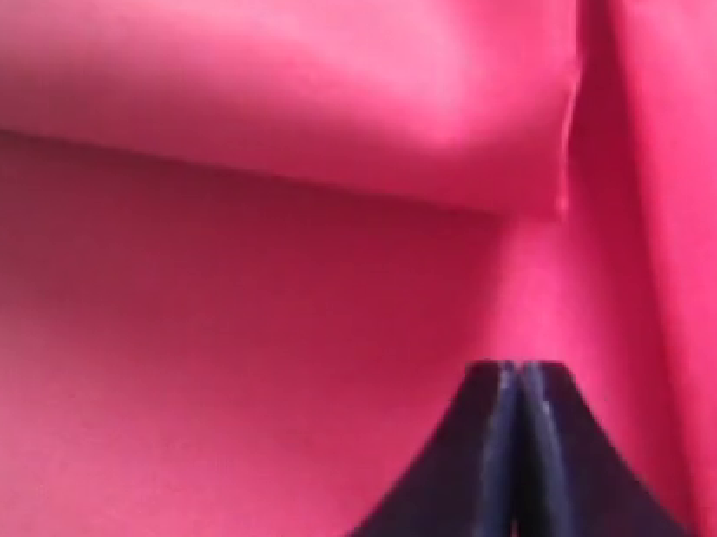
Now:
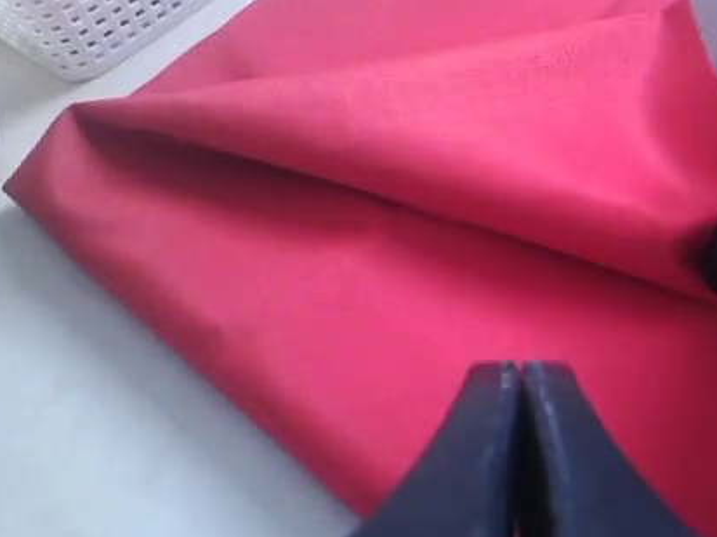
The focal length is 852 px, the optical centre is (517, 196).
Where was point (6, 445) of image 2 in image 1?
out of view
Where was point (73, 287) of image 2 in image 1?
out of view
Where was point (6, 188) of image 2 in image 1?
out of view
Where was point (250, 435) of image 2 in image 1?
out of view
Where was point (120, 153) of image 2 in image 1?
out of view
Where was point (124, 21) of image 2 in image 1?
out of view
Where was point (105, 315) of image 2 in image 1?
out of view
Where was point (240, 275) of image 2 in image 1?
out of view
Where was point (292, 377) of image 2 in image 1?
out of view
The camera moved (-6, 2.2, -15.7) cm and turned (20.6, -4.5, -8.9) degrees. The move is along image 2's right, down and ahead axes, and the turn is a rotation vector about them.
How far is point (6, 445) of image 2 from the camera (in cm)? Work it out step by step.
In image 1: out of view, so can't triangulate
Depth by eye ≈ 28.8 cm
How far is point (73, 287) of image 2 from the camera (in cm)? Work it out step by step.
In image 1: out of view, so can't triangulate
Depth by eye ≈ 32.7 cm
